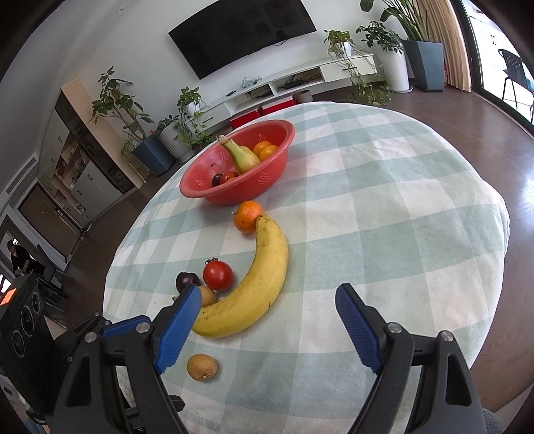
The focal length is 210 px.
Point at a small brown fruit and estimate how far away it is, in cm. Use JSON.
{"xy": [201, 365], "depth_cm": 13.8}
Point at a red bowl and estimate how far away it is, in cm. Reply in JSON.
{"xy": [195, 183], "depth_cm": 31.6}
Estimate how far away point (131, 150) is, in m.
2.234
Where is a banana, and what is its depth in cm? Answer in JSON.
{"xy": [230, 315], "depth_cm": 15.3}
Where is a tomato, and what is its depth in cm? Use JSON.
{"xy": [217, 274], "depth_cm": 19.1}
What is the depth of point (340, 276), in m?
0.162
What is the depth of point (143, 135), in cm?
208.5
